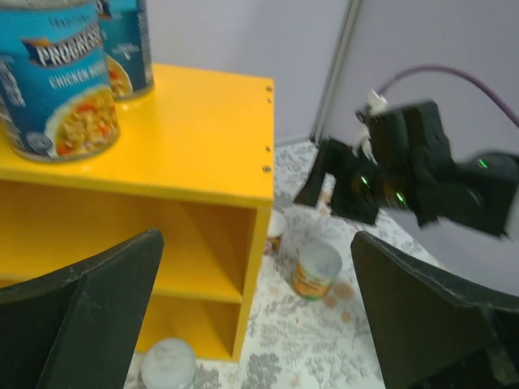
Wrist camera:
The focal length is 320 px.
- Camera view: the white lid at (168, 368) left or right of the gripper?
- The answer is left.
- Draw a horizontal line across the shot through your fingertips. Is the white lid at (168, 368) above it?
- No.
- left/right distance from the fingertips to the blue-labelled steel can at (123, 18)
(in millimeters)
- Approximately 121 mm to the left.
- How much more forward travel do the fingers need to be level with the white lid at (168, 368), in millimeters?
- Around 9 mm to go.
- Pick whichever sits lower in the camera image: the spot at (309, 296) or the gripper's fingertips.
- The spot at (309, 296) is lower in the camera image.
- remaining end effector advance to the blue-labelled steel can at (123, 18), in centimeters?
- Approx. 22.8 cm.
